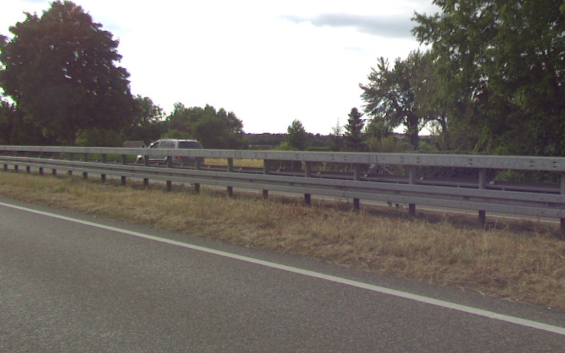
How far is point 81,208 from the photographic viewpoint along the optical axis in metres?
11.7

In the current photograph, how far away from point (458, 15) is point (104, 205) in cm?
1312

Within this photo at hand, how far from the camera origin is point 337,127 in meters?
38.1

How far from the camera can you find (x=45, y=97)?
47.6m

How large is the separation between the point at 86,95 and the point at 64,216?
41.3 meters

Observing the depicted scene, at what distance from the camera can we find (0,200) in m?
14.5

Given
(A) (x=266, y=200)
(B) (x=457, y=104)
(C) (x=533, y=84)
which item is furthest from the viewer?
(B) (x=457, y=104)

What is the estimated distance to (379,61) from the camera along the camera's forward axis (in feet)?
238

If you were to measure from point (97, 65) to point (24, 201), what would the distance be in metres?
40.4

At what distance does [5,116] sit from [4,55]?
34.4 meters

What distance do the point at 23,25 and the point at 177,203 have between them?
47.9 m

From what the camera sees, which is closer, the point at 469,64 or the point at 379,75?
the point at 469,64

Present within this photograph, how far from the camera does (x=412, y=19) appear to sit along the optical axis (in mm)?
21282

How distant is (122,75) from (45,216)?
4555cm

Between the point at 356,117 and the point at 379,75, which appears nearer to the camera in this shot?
the point at 356,117

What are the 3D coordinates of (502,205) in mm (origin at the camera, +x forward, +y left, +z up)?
(7627, -3176, -426)

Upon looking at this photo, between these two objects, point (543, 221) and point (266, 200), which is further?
point (266, 200)

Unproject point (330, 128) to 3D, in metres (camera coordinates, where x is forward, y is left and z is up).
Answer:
(38.24, -3.48, 3.23)

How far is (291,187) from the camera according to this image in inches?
435

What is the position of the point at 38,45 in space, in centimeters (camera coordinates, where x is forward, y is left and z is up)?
(4808, 2000, 1067)

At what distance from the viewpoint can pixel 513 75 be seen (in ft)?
60.2

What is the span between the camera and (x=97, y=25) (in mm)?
52834

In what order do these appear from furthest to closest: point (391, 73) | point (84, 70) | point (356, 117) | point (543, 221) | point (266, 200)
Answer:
point (391, 73)
point (84, 70)
point (356, 117)
point (266, 200)
point (543, 221)
